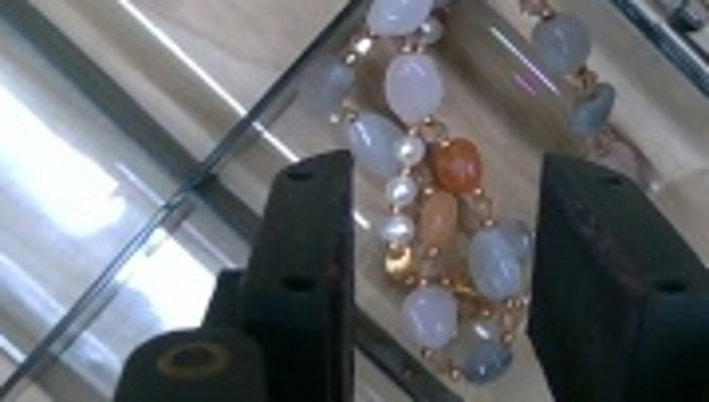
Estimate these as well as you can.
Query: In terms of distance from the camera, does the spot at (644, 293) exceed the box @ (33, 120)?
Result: No.
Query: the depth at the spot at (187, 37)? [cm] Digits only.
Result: 15.6
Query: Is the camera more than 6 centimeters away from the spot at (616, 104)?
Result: Yes.
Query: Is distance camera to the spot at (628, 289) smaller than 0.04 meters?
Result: No.
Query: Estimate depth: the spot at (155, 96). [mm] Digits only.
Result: 158
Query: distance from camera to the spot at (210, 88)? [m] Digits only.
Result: 0.157
